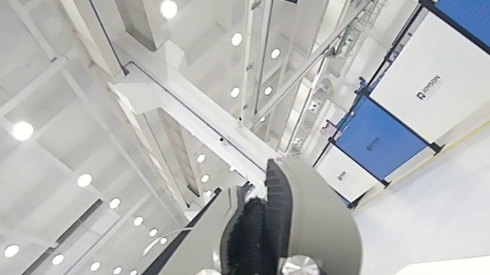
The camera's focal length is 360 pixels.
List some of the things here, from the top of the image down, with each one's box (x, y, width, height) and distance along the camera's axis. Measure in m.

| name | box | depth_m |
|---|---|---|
| blue partition panel | [335, 97, 94, 84] | 3.833 |
| round ceiling light | [11, 121, 23, 20] | 3.892 |
| white partition panel | [315, 145, 63, 56] | 4.399 |

